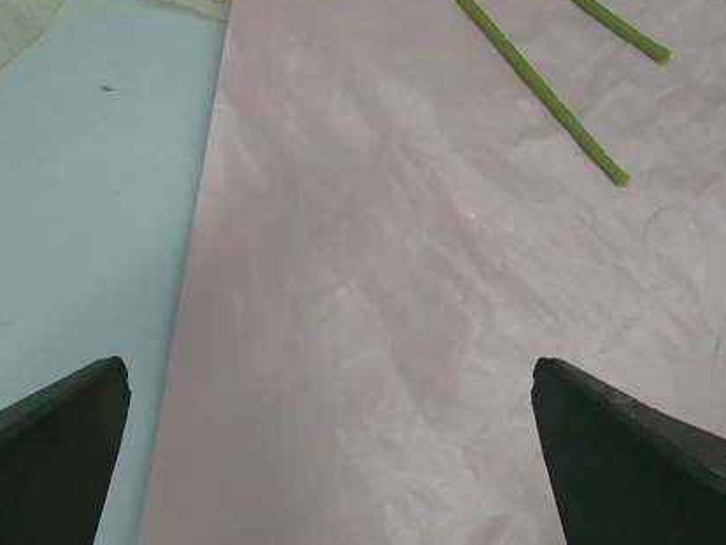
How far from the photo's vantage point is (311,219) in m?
0.33

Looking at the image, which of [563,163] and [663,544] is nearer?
[663,544]

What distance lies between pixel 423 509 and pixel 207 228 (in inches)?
6.98

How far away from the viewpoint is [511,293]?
33.9 centimetres

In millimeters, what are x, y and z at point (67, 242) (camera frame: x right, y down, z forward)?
(-146, -15, 335)

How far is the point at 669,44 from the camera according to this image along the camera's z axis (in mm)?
328

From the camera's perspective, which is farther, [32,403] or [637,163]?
[637,163]

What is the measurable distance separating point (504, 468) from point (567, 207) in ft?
0.43

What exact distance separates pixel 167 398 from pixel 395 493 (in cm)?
12.5

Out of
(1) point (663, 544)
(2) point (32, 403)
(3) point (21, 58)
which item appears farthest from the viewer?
(3) point (21, 58)

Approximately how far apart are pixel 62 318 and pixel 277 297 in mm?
110

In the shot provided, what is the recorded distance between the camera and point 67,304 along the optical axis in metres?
0.34

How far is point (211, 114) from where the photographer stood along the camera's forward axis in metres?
0.33

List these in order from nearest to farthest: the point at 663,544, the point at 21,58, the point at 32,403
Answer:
1. the point at 663,544
2. the point at 32,403
3. the point at 21,58

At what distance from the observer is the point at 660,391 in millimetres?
342

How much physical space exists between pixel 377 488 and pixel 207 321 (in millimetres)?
120

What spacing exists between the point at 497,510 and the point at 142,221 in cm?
22.9

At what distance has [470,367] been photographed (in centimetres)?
34.1

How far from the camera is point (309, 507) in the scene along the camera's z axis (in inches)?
13.64

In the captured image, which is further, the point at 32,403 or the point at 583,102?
the point at 583,102

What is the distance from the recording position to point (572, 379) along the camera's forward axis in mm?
127

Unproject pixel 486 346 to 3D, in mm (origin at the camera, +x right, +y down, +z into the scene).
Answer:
(60, 36, 340)

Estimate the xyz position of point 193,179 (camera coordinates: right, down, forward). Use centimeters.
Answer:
(-8.2, -4.5, 33.3)
